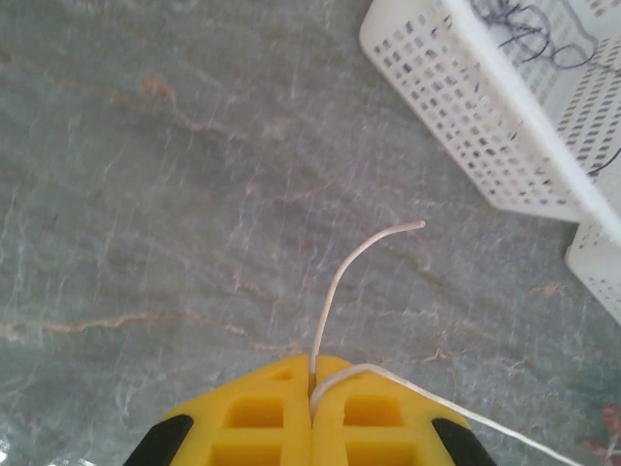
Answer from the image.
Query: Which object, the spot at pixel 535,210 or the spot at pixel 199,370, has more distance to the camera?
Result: The spot at pixel 535,210
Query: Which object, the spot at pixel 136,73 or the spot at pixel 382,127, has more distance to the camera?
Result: The spot at pixel 382,127
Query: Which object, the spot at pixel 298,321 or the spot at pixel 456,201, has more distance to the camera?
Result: The spot at pixel 456,201
